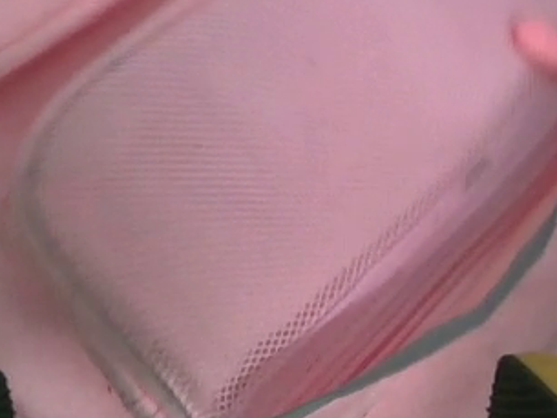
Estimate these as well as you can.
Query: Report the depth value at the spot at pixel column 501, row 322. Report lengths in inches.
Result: 8.1
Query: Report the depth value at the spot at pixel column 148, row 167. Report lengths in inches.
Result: 7.0
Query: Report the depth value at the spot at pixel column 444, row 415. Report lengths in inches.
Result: 7.7
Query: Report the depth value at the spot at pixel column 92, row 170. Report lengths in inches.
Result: 6.8
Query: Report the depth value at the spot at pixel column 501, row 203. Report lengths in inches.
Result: 8.5
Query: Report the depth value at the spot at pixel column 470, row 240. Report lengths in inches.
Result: 8.2
